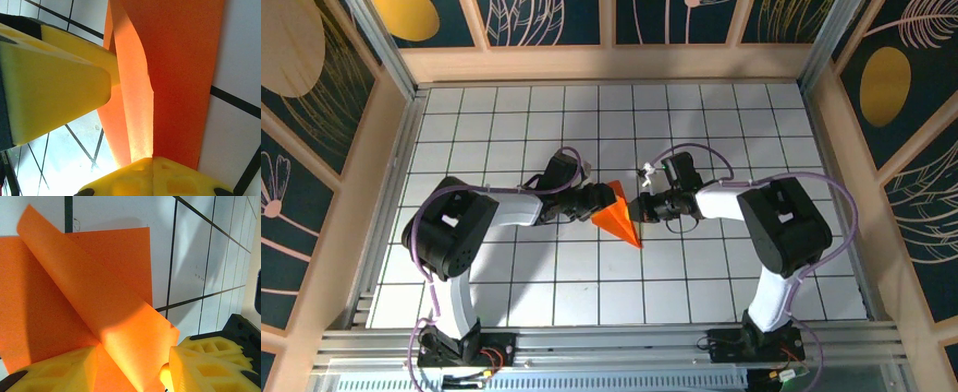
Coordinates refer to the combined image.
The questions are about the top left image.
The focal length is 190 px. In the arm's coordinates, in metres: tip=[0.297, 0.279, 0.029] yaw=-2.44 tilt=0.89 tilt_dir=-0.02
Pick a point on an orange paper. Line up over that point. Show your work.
Orange paper: at (182, 59)
Spot straight below the gripper: (175, 160)
Offset right in the image ~ 0.011 m
Offset up in the image ~ 0.053 m
Image right, in the arm's axes = (cos(yaw), sin(yaw)) = (cos(-2.44), sin(-2.44)) = (-0.764, -0.645)
Image up, in the arm's axes = (-sin(yaw), cos(yaw)) = (0.645, -0.764)
Move = offset right * image right + offset up * image up = 0.011 * (-0.764, -0.645) + 0.053 * (0.645, -0.764) = (0.026, -0.048) m
Target = tip + move = (0.297, 0.279) + (0.026, -0.048) = (0.323, 0.231) m
Length of the move = sqrt(0.026**2 + (-0.048)**2) = 0.055 m
Lined up before the move (within 0.02 m)? 0.055 >= 0.02, so no
